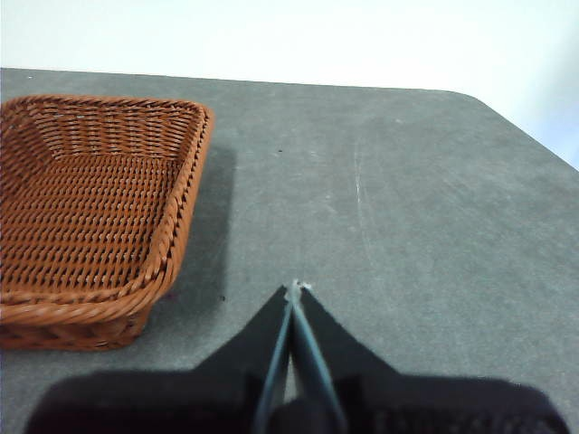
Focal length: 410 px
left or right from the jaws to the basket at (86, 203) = left
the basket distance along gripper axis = 21.3 cm
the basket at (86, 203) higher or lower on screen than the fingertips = higher
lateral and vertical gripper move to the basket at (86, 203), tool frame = 17.8 cm left, 4.4 cm down
